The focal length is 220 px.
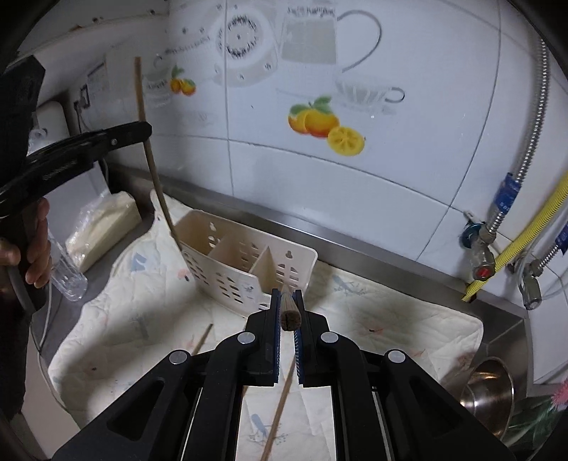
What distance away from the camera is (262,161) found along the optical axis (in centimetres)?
31.1

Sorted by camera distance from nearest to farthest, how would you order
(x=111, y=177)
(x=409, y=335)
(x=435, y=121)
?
1. (x=435, y=121)
2. (x=409, y=335)
3. (x=111, y=177)

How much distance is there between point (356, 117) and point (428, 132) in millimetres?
85

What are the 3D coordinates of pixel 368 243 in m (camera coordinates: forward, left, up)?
(0.320, -0.132, -0.004)

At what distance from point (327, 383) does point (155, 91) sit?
47.6 centimetres

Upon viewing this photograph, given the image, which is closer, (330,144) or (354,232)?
(330,144)

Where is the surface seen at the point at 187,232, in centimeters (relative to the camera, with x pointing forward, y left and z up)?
(30.1, 14.1, 1.3)

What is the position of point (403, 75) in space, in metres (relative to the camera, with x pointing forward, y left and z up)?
(0.151, -0.125, 0.173)

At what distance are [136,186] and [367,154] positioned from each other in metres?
0.556

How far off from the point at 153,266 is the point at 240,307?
0.720ft

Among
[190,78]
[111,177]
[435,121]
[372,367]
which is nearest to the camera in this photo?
[372,367]

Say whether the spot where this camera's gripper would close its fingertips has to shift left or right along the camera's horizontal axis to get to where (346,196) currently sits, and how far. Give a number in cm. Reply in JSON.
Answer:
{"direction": "right", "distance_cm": 8.6}

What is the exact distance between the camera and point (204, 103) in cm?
27.5

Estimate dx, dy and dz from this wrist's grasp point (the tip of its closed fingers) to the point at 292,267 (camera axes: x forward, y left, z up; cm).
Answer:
(16.9, -1.1, 0.0)

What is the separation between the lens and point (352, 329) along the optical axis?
0.334m

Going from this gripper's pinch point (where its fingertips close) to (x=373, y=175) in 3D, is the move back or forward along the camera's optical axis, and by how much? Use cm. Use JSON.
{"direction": "forward", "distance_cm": 12.1}

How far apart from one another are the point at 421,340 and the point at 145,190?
0.688 metres

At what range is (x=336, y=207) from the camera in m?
0.308

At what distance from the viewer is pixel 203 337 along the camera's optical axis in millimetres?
314

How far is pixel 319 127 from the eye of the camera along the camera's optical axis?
0.239m

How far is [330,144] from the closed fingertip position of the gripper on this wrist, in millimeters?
205

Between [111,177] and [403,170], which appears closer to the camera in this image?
[403,170]

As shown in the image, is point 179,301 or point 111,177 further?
point 111,177

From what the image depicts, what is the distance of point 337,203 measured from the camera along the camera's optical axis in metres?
0.303

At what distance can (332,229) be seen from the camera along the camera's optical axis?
1.106ft

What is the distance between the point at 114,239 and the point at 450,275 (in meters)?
0.724

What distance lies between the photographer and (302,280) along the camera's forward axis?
295 millimetres
